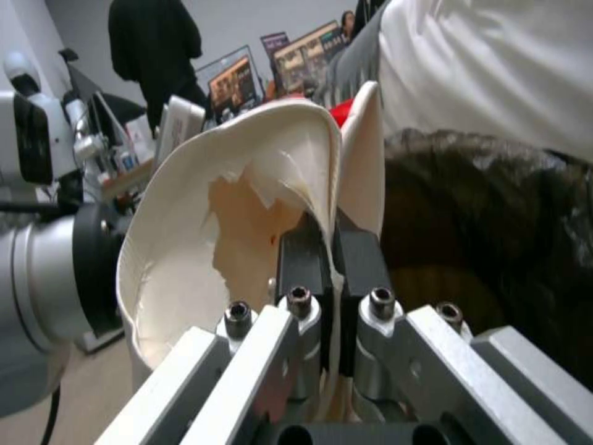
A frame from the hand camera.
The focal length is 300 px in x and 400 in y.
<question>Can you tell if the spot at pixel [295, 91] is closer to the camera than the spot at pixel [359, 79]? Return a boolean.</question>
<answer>false</answer>
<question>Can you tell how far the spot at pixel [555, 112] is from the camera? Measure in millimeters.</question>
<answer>278 millimetres</answer>
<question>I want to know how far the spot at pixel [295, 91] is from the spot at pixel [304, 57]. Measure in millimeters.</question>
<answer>180 millimetres</answer>
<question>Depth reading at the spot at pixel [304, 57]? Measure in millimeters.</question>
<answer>2024 millimetres</answer>
